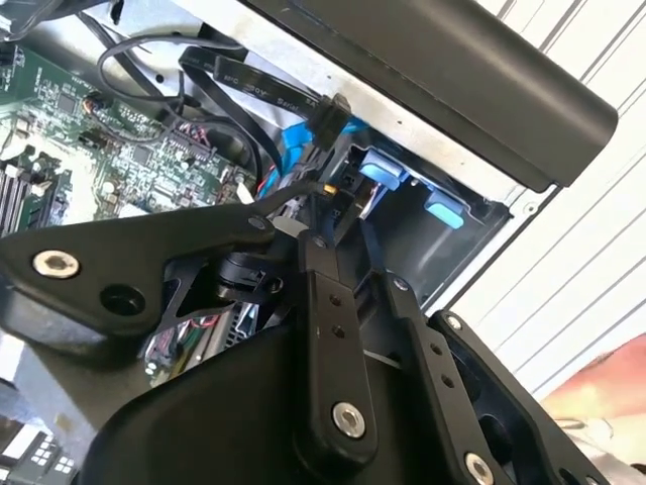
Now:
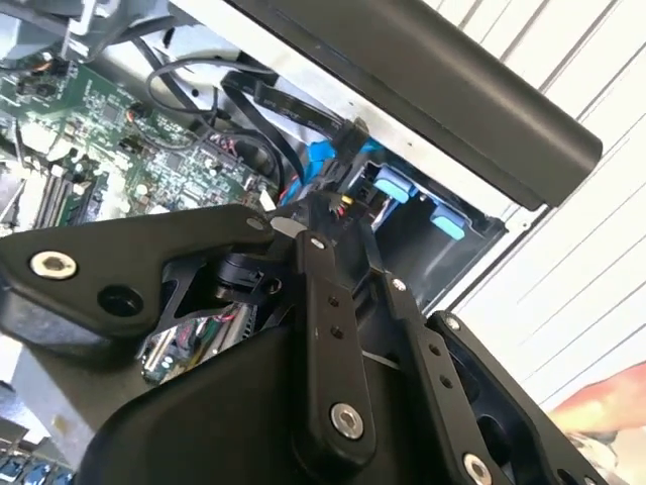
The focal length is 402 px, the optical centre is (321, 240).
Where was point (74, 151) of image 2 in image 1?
[30, 148]
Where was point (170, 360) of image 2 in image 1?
[153, 366]
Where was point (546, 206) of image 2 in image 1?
[555, 187]
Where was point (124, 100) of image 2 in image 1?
[80, 89]
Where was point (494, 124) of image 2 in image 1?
[495, 95]
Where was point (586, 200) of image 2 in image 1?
[583, 177]
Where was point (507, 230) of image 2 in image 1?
[511, 216]
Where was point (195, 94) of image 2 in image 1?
[159, 80]
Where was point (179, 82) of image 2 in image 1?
[140, 66]
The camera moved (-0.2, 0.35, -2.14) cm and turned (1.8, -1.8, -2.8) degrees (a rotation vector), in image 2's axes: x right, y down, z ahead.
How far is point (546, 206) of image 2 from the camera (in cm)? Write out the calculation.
In image 1: (555, 187)
Lens distortion: small
With the camera's turn undone = (555, 187) rotated by (-1.8, 1.8, 2.8) degrees = (573, 211)
Disparity in x = 573 - 546 = 27 px
Pixels from centre = 573 - 321 = 252 px
Depth = (focal length · move right - pixels from centre · move ahead) / disparity = (402 · (-0.2) - 252 · (-2.14)) / 27 = (-80.4 - (-539.28)) / 27 = 458.88 / 27 = 17.0 cm
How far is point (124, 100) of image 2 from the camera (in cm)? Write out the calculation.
In image 1: (80, 89)
Lens distortion: small
With the camera's turn undone = (80, 89) rotated by (-1.8, 1.8, 2.8) degrees = (107, 95)
Disparity in x = 107 - 124 = -17 px
Pixels from centre = 107 - 321 = -214 px
Depth = (focal length · move right - pixels from centre · move ahead) / disparity = (402 · (-0.2) - (-214) · (-2.14)) / (-17) = (-80.4 - 457.96) / (-17) = -538.36 / (-17) = 31.7 cm
